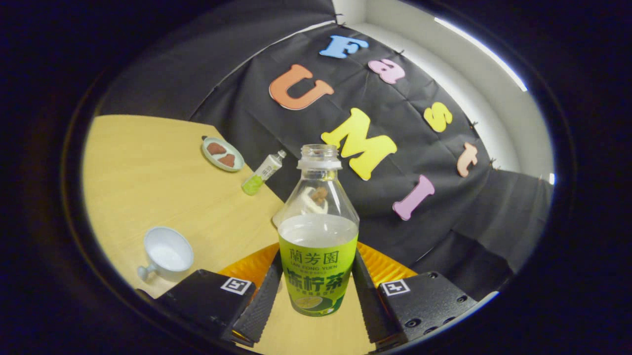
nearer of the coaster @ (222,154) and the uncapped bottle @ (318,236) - The uncapped bottle
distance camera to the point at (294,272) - 98 millimetres
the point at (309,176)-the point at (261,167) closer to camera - The point at (309,176)
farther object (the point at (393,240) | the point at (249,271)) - The point at (393,240)
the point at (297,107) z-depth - 730 millimetres
